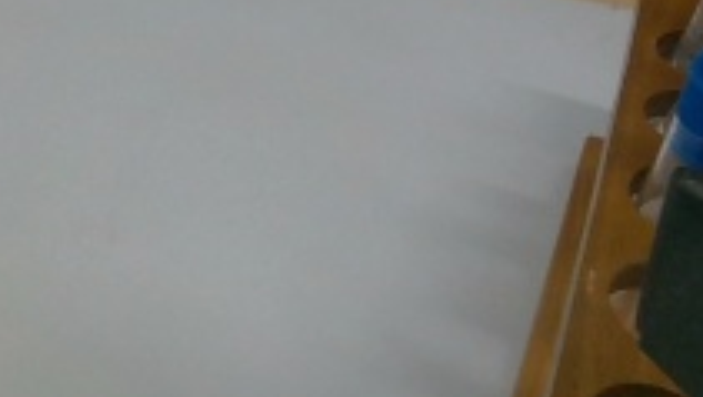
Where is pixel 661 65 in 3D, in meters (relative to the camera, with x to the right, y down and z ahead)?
(0.078, -0.035, 0.202)

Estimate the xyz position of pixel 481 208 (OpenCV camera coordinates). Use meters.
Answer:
(0.046, 0.003, 0.282)

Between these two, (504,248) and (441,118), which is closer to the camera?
(504,248)

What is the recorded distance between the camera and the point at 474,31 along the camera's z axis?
36.3 centimetres

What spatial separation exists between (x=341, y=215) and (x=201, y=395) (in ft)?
0.286

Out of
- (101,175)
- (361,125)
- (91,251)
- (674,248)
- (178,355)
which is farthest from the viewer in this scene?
(361,125)

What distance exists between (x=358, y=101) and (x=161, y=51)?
0.100 metres

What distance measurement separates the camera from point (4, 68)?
1.064ft

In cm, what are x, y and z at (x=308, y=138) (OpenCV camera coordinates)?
(-1.9, -2.5, 30.2)

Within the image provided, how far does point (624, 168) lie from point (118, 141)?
0.198m

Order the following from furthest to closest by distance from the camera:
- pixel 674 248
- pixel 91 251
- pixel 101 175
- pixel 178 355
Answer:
pixel 101 175 > pixel 91 251 > pixel 178 355 > pixel 674 248

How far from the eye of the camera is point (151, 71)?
0.328m

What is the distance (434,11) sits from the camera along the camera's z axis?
1.229ft

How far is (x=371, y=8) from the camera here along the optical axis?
374mm

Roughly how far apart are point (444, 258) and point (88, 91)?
17.4 centimetres

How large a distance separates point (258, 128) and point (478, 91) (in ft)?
0.324

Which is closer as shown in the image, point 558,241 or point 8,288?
point 8,288

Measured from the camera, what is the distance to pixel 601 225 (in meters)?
0.162

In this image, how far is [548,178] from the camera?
29.5 centimetres

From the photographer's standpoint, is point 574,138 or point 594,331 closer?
point 594,331

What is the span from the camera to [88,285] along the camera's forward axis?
0.793ft

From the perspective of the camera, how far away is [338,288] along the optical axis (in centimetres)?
25.1

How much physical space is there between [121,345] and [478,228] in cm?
13.2
